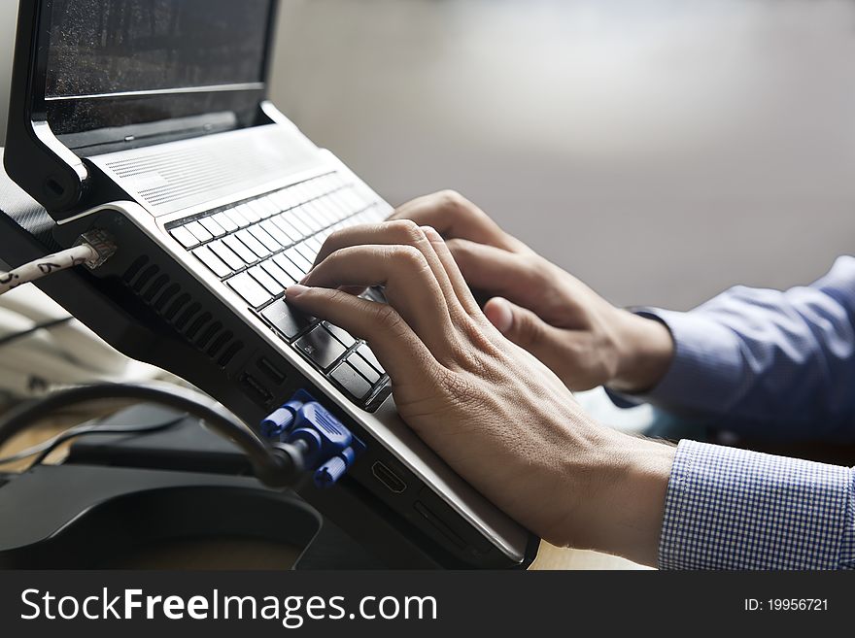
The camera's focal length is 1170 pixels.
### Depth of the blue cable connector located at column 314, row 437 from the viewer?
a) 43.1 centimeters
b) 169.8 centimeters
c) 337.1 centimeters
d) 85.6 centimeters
a) 43.1 centimeters

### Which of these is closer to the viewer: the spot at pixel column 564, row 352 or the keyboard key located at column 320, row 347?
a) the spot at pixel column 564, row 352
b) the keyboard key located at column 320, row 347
b) the keyboard key located at column 320, row 347

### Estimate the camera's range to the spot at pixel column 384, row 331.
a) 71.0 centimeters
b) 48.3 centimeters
b) 48.3 centimeters

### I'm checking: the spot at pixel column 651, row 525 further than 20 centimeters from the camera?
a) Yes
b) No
a) Yes

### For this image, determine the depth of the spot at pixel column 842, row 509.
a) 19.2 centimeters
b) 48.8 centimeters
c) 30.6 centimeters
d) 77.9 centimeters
b) 48.8 centimeters

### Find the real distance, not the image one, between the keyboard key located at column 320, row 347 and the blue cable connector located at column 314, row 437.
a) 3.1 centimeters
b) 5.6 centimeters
b) 5.6 centimeters

